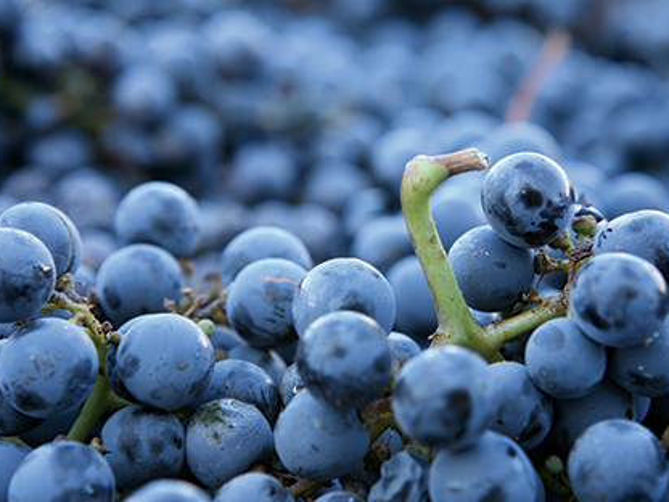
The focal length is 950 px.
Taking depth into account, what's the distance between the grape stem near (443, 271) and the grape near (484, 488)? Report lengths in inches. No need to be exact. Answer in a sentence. The real-world distance between the grape stem near (443, 271) and the grape near (484, 488) is approximately 1 inch.
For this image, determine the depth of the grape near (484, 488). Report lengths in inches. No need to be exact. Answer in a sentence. The depth at the grape near (484, 488) is 4 inches.
